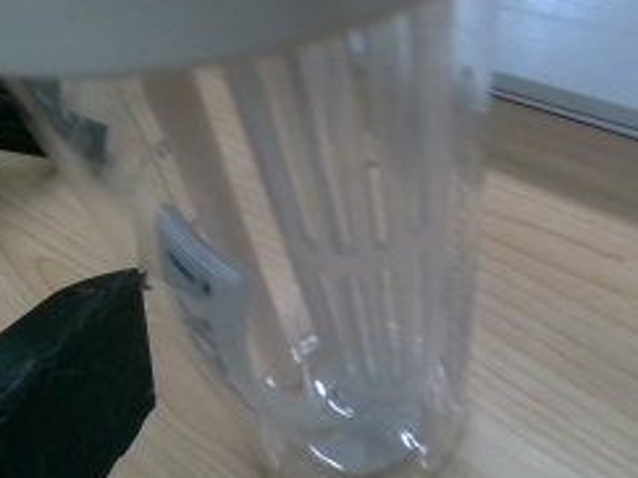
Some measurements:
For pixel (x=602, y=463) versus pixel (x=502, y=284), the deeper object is pixel (x=502, y=284).
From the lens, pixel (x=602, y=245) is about 0.212 meters away.
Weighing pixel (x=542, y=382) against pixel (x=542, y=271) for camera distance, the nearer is pixel (x=542, y=382).
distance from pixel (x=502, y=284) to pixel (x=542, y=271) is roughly 0.016 meters
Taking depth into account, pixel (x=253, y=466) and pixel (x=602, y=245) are 0.151 meters apart.
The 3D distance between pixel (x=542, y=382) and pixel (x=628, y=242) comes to 0.071 meters.
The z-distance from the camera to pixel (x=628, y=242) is 0.210 meters.
